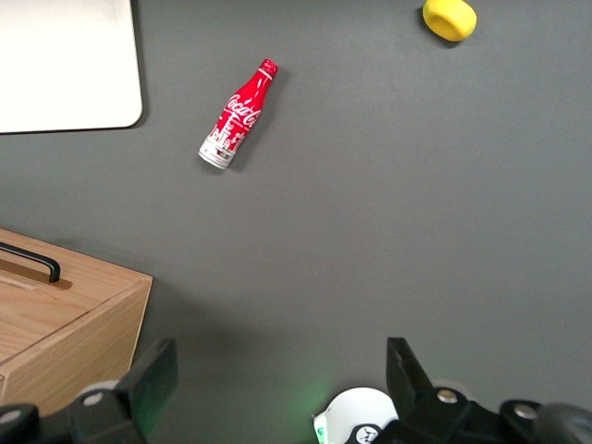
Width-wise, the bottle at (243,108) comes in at 0.053 meters.
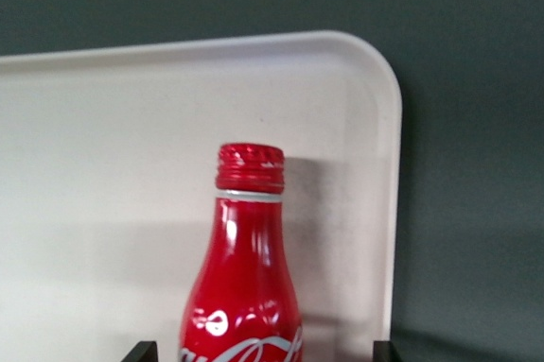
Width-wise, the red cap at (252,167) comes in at 0.026 meters.
